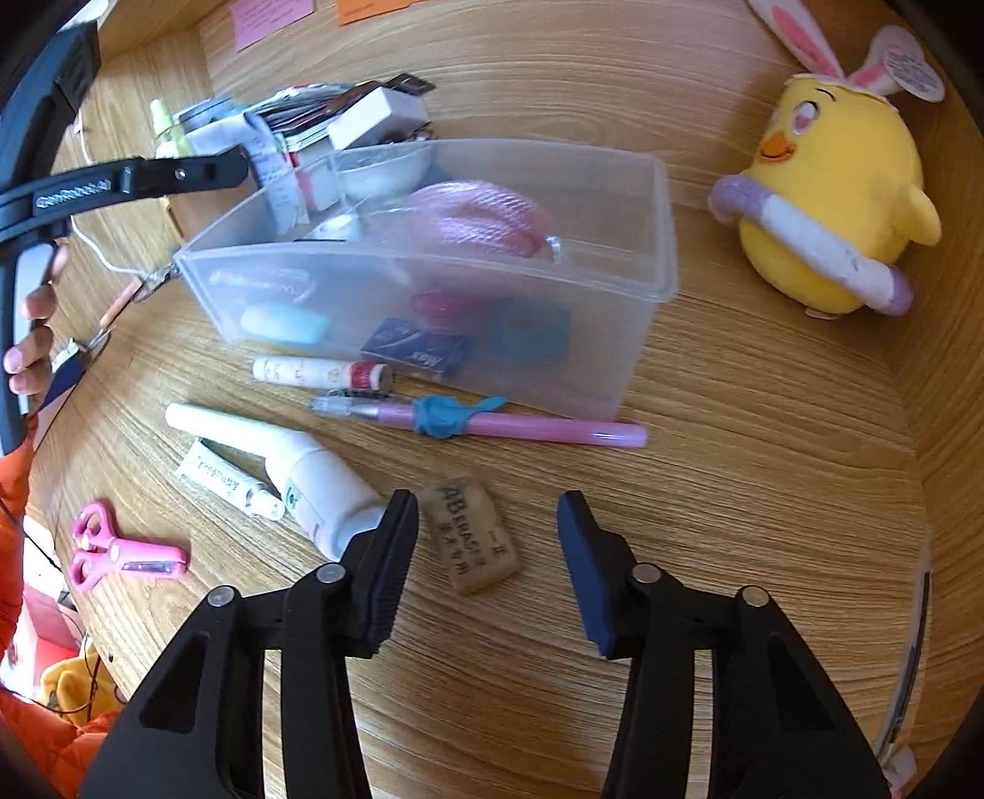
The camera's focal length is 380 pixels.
Question: Imagine looking back at the camera from the far side of the scene. Would the white bottle near (320, 486) be on your left or right compared to the brown eraser?
A: right
B: left
Answer: A: right

Question: Loading items starting from the right side of the image, is the white bottle near (320, 486) loaded before or after the brown eraser?
A: after
B: before
Answer: A: after

